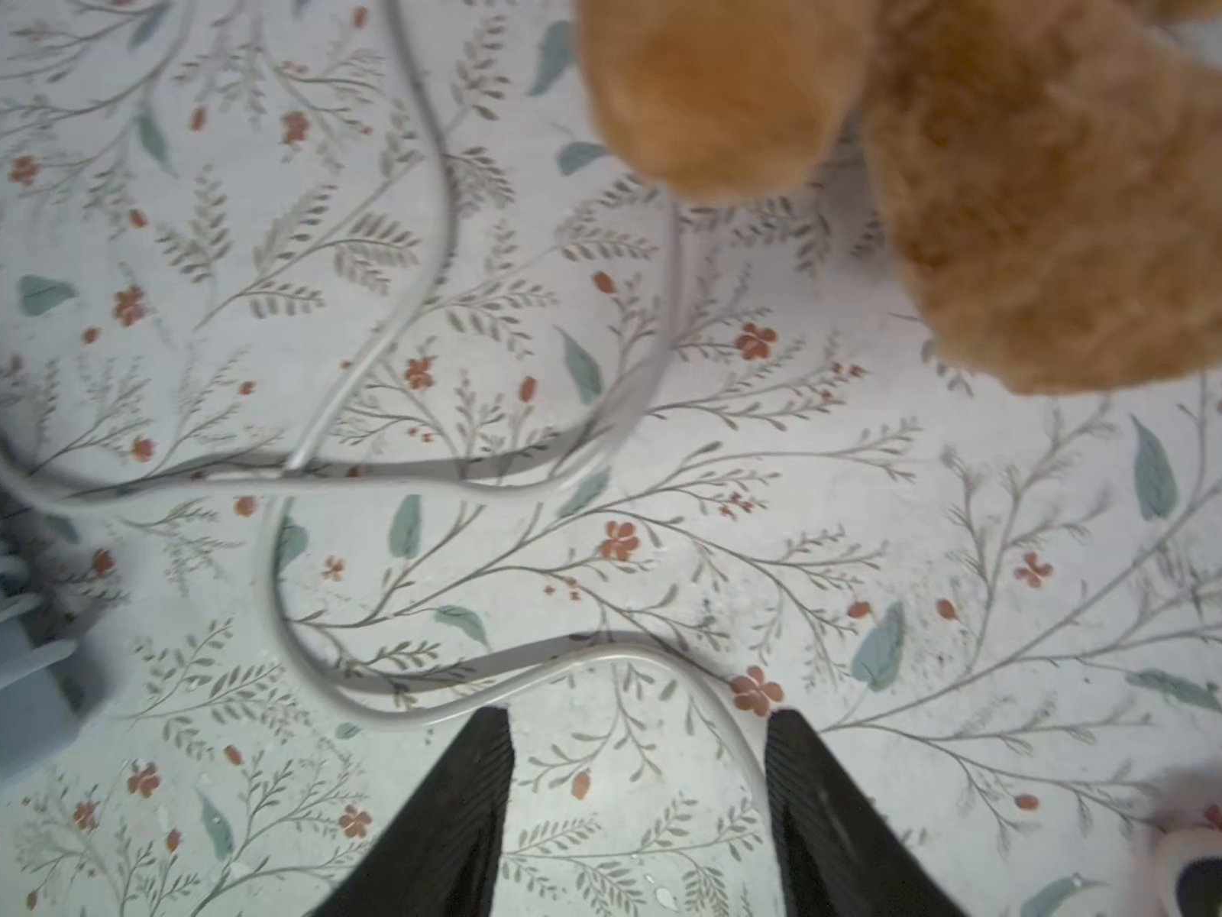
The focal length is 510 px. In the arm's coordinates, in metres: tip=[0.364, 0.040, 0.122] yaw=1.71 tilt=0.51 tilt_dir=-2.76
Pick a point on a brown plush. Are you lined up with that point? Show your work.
Brown plush: pixel (1061, 223)
Spot straight below the gripper: (675, 595)
Error right in the picture ~ 0.082 m
Error up in the picture ~ 0.094 m
Picture right, in the arm's axes = (cos(yaw), sin(yaw)) = (cos(1.71), sin(1.71)) = (-0.139, 0.990)
Picture up, in the arm's axes = (-sin(yaw), cos(yaw)) = (-0.990, -0.139)
Move = error right * picture right + error up * picture up = 0.082 * (-0.139, 0.990) + 0.094 * (-0.990, -0.139) = (-0.104, 0.068) m
New position = tip + move = (0.364, 0.040) + (-0.104, 0.068) = (0.260, 0.108) m
Distance to move = sqrt((-0.104)**2 + 0.068**2) = 0.124 m
Lined up (within 0.02 m)? 0.124 >= 0.02, so no
